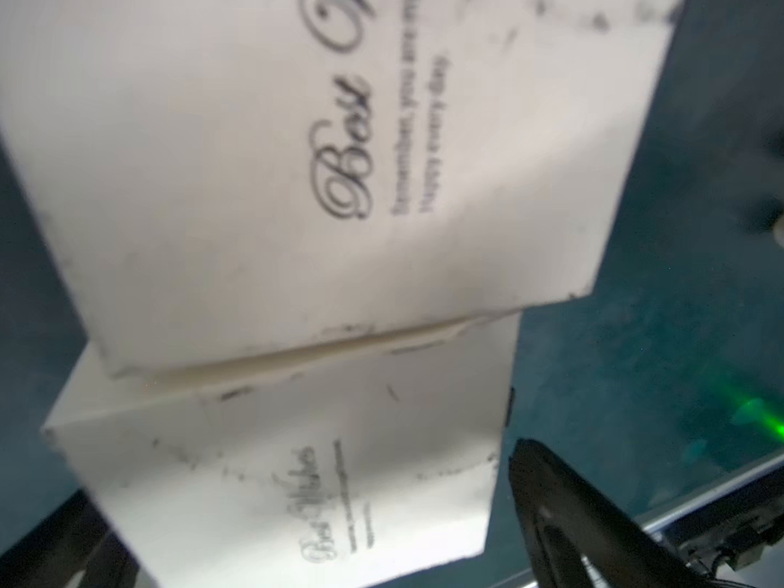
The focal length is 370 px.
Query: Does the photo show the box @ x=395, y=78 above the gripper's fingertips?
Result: Yes.
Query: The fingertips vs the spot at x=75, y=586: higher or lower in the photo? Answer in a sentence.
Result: In the photo, the fingertips appear higher than the spot at x=75, y=586.
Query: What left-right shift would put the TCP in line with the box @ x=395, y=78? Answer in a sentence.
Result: With respect to the gripper tips, the lateral displacement of the box @ x=395, y=78 is 0.6 cm right.
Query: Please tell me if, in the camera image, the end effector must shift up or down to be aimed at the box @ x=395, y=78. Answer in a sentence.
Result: From the wrist cam's viewpoint, getting the tool on the box @ x=395, y=78 means going up.
